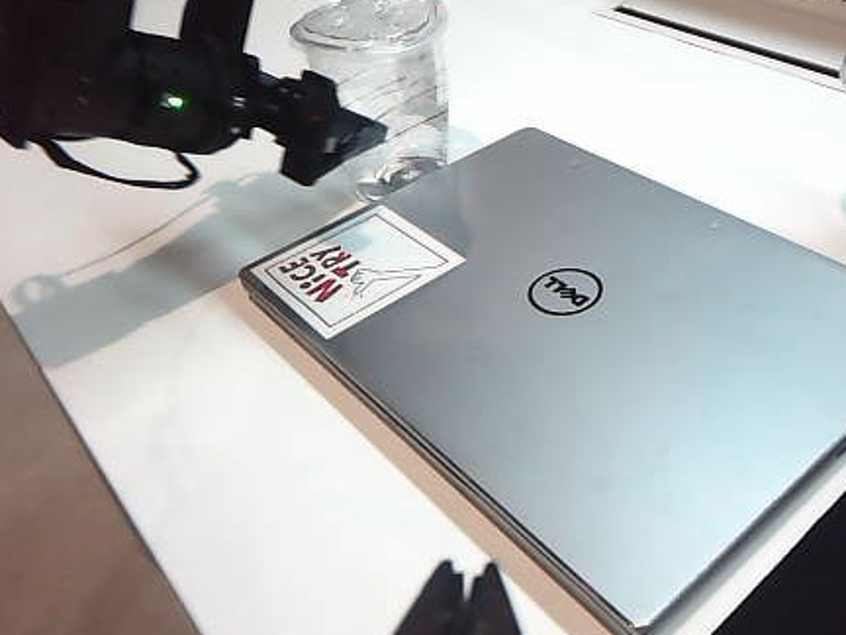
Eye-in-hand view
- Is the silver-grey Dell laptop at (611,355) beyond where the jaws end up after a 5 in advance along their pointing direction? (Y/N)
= Y.
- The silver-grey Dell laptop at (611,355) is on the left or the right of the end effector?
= right
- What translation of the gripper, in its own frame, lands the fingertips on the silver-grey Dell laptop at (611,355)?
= Right: 1.2 in, down: 7.3 in and forward: 11.1 in.
